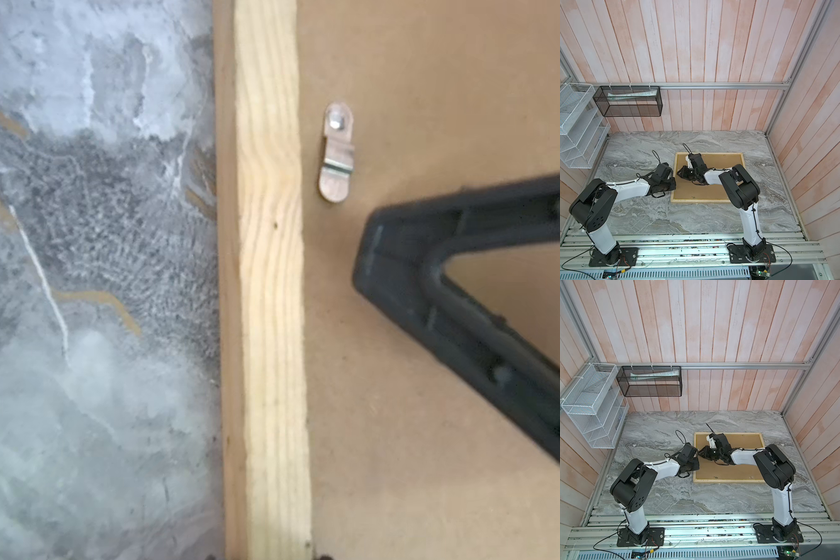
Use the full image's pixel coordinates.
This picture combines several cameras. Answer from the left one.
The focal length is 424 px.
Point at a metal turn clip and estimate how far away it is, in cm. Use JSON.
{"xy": [337, 152], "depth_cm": 10.2}
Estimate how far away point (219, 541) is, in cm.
10.2
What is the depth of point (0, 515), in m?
0.088
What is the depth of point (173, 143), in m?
0.101
